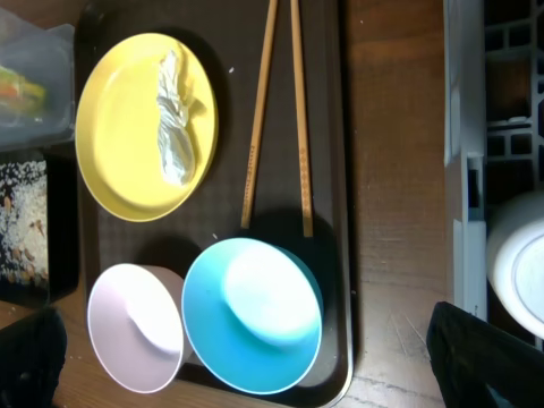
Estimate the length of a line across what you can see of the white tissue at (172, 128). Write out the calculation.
Real span ~ 12.2 cm
Edges: (163, 60), (181, 186)
Span in pixels = sqrt((181 - 163)**2 + (186 - 60)**2) = 127 px
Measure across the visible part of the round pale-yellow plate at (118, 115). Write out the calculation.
Real span ~ 18.3 cm
Edges: (146, 34), (146, 220)
Span in pixels = 220 - 34 = 186 px
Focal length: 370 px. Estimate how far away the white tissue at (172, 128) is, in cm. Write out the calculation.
Distance = focal length * real span / span in pixels = 370 * 12.2 / 127 = 35.5 cm
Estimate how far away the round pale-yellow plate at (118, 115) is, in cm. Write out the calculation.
Distance = focal length * real span / span in pixels = 370 * 18.3 / 186 = 36.4 cm
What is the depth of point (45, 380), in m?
0.087
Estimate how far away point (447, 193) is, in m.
0.257
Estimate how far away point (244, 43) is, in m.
0.327
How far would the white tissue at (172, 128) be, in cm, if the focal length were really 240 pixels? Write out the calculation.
Distance = focal length * real span / span in pixels = 240 * 12.2 / 127 = 23.1 cm
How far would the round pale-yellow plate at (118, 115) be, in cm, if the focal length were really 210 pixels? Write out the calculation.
Distance = focal length * real span / span in pixels = 210 * 18.3 / 186 = 20.7 cm
